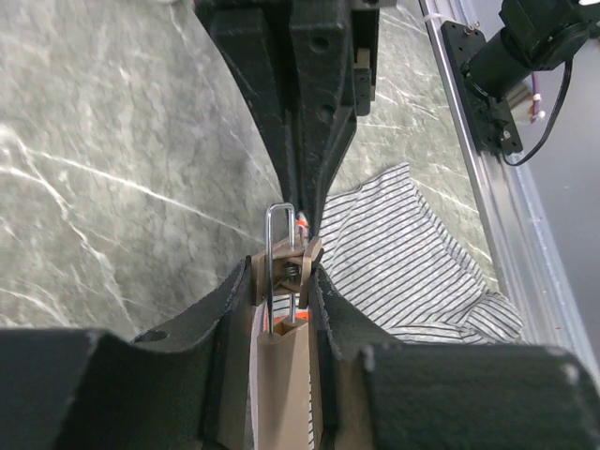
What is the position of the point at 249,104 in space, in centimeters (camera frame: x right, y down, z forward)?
(-2.2, -5.6, 16.7)

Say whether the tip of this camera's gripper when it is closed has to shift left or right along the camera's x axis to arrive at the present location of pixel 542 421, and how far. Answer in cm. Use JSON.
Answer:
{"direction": "right", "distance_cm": 2.6}

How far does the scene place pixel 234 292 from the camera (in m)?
0.109

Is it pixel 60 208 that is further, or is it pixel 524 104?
pixel 524 104

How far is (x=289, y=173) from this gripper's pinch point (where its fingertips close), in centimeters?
5.9

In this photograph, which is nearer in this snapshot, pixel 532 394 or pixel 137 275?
pixel 532 394

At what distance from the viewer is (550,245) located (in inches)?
16.09

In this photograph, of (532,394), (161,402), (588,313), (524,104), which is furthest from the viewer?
(524,104)

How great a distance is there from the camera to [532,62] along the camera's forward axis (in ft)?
1.287

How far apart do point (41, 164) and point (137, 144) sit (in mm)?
67

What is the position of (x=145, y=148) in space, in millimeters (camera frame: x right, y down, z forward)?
(-122, -63, 292)

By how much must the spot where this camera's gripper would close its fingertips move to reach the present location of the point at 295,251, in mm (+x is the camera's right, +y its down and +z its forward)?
(5, -8, 2)

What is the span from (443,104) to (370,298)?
0.892 feet

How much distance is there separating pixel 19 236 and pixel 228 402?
0.228 meters

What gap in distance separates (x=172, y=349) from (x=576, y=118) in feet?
2.117

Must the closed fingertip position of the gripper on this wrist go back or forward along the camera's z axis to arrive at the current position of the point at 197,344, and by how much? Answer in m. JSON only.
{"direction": "back", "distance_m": 0.082}

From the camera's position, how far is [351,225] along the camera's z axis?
327 millimetres

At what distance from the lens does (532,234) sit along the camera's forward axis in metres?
0.406

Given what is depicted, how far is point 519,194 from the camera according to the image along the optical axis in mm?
425

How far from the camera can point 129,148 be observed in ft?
0.943

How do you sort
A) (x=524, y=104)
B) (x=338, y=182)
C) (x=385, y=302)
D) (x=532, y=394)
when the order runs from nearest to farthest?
1. (x=532, y=394)
2. (x=385, y=302)
3. (x=338, y=182)
4. (x=524, y=104)

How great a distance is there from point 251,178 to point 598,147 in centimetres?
51.2

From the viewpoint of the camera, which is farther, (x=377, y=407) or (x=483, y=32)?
(x=483, y=32)

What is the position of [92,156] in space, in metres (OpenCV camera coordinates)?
(-0.156, -0.054, 0.275)

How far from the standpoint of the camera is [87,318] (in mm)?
236

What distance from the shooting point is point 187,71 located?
33.2 centimetres

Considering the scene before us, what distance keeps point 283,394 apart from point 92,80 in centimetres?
29.1
